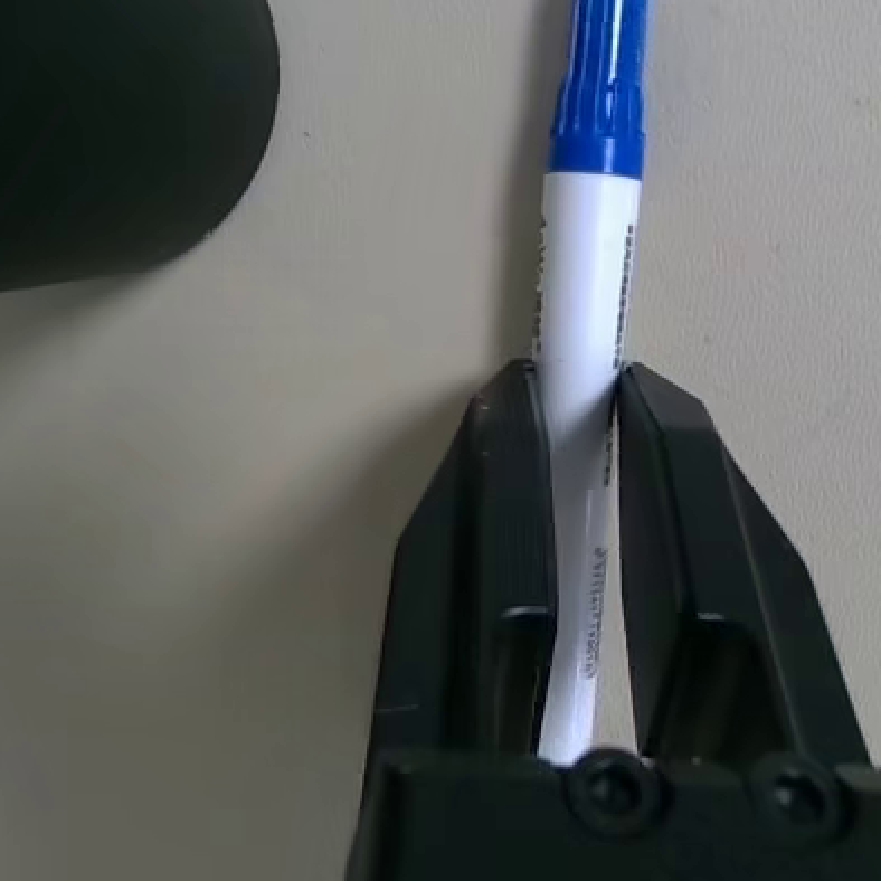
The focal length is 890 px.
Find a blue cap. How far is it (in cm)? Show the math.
Pixel: (598, 137)
Endpoints: (569, 49), (643, 56)
Span in the image = √((643 − 569)² + (56 − 49)²) = 74 px
Physical span ≈ 1.0 cm
Distance from the camera = focal length × physical span ÷ span in the image = 890 × 1.0 ÷ 74 = 12.0 cm
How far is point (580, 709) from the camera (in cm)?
13.1
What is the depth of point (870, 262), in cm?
12.4
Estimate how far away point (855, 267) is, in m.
0.124
